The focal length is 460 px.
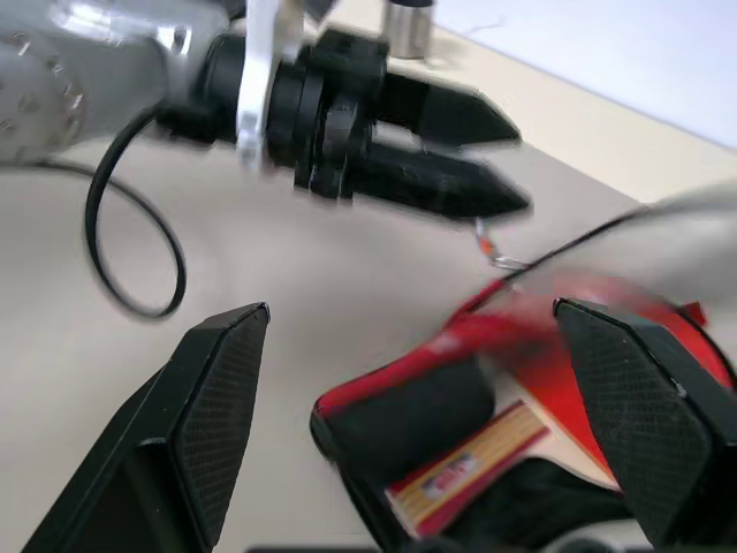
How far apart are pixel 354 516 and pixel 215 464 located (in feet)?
0.619

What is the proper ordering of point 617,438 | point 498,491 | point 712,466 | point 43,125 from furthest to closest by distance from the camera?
point 498,491, point 43,125, point 617,438, point 712,466

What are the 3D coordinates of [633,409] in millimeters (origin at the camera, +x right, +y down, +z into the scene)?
(46, 23, 76)

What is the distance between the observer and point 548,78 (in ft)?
2.199

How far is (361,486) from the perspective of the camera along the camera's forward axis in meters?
0.221

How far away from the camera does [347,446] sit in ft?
0.738

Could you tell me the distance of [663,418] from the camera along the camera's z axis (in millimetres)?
68

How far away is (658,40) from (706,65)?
0.065 meters

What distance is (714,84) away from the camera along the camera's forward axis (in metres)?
0.549

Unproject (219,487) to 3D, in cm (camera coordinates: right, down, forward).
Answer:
(-2.4, 3.5, 7.4)

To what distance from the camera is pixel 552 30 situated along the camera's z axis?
2.162 ft

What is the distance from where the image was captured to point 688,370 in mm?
69

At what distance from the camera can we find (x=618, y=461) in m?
0.081

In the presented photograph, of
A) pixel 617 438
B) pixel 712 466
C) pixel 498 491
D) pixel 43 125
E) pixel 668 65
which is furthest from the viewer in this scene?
pixel 668 65

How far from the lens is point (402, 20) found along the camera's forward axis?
660mm

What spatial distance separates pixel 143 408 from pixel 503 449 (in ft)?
0.735

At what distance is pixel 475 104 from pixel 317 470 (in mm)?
205

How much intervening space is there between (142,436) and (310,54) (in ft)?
0.508

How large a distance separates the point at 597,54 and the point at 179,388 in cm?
74.1

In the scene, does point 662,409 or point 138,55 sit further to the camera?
point 138,55

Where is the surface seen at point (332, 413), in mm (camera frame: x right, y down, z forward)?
(-17, 70, 232)

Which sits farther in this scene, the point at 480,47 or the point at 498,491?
the point at 480,47
